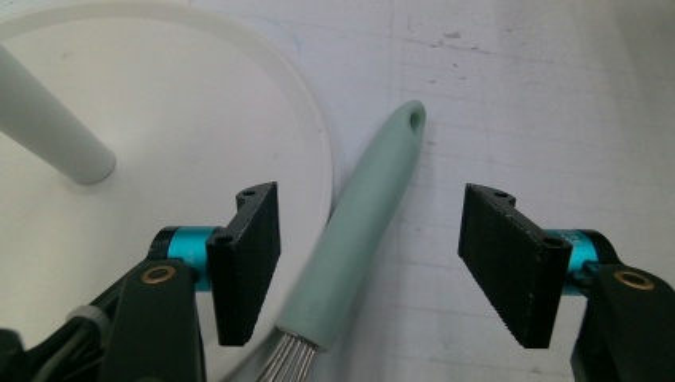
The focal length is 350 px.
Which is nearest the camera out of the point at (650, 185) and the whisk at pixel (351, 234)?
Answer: the whisk at pixel (351, 234)
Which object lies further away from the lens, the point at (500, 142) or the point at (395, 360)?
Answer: the point at (500, 142)
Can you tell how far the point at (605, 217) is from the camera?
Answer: 0.176m
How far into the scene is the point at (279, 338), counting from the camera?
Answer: 0.133m
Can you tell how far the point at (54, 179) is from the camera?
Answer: 0.144m
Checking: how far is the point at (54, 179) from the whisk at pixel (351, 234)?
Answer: 0.126m
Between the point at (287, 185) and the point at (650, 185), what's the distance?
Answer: 0.195m
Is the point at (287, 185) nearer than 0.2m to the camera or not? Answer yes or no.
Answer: yes
